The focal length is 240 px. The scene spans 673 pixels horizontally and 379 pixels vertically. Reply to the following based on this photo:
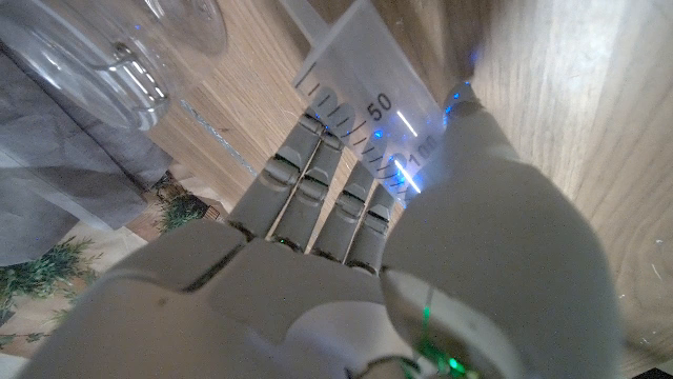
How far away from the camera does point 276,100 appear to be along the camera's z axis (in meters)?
0.206

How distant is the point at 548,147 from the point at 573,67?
44 millimetres

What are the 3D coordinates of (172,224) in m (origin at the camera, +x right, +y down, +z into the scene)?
(-0.348, 0.052, 0.488)

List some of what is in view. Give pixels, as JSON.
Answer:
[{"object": "clear plastic syringe", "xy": [362, 90]}]

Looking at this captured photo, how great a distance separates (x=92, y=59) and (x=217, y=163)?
30.5 cm

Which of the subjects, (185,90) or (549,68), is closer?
(549,68)

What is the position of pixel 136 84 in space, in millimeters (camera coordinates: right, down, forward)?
(-107, -54, 123)

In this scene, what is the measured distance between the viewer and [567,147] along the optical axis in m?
0.130

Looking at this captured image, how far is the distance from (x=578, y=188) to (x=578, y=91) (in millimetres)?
67

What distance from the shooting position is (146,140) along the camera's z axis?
465mm

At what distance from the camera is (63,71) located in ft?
0.407

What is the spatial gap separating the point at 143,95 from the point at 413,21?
14.6cm

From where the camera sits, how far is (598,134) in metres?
0.118

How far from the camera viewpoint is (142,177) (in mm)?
460

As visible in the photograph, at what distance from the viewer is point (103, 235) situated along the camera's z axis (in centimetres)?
40.7

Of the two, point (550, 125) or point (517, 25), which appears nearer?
point (517, 25)

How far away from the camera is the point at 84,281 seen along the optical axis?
1.289ft
